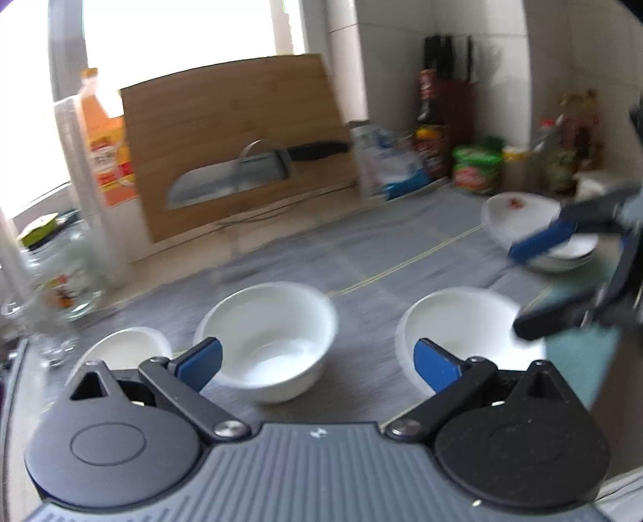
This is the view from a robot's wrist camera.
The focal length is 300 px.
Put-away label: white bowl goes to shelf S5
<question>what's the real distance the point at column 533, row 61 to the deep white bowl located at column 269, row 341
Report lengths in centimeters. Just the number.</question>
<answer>72.8</answer>
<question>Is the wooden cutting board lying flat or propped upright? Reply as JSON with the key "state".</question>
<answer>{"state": "propped upright"}</answer>
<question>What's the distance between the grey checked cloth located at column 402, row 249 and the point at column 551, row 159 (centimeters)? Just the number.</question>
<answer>39.9</answer>
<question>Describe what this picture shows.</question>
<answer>A black and grey robot gripper with blue finger pads faces a kitchen counter holding white bowls on a grey mat, with a wooden cutting board, a knife and various jars and bottles behind them.</answer>
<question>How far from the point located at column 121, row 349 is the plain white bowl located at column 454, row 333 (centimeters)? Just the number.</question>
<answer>31.4</answer>
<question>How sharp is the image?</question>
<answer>The image is somewhat blurry, especially toward the background.</answer>
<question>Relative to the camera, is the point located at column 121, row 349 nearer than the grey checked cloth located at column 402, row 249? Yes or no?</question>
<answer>Yes</answer>
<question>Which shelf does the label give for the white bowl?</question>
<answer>The label gives shelf S5 for the white bowl.</answer>
